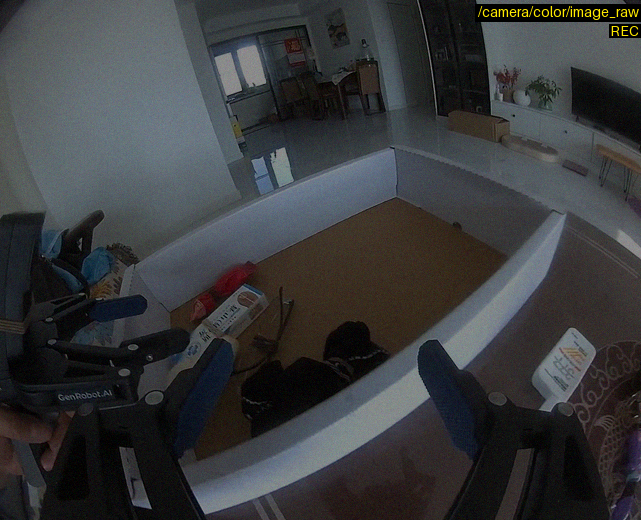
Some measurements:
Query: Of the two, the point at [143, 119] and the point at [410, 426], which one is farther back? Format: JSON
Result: {"answer": "point at [143, 119]"}
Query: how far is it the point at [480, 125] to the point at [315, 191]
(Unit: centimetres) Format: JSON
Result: {"answer_cm": 263}
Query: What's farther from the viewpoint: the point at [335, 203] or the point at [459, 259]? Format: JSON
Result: {"answer": "point at [335, 203]"}
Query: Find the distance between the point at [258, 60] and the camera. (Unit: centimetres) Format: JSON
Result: {"answer_cm": 402}
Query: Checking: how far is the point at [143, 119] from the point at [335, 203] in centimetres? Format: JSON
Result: {"answer_cm": 177}
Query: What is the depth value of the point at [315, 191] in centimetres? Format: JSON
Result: {"answer_cm": 40}
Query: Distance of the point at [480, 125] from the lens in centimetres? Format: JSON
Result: {"answer_cm": 207}
